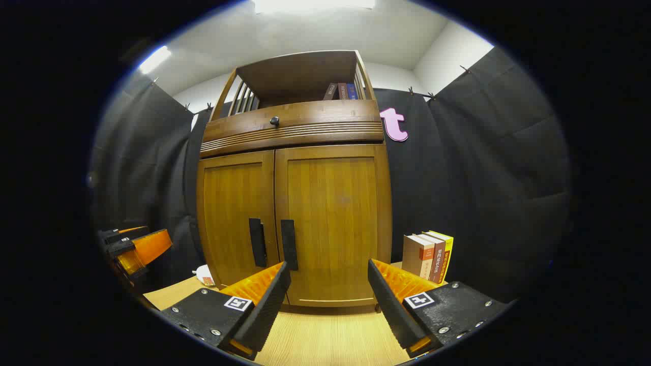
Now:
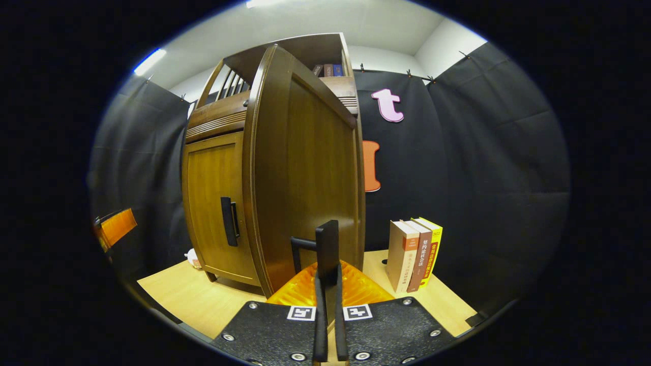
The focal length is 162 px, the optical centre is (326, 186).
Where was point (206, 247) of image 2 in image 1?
[224, 267]
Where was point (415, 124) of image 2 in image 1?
[419, 142]
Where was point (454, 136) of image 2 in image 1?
[455, 152]
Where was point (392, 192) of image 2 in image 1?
[400, 209]
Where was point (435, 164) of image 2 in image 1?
[438, 180]
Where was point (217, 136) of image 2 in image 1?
[240, 154]
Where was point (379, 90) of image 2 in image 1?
[385, 109]
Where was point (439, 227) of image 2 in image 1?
[450, 238]
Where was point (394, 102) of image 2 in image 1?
[399, 122]
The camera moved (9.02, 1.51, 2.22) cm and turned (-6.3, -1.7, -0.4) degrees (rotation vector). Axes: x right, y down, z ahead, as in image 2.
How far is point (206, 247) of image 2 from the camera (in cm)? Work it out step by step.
In image 1: (224, 267)
Lens distortion: too large to triangulate
Depth by eye ≈ 41.3 cm
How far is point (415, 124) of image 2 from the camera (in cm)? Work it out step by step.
In image 1: (419, 142)
Lens distortion: too large to triangulate
Depth by eye ≈ 86.6 cm
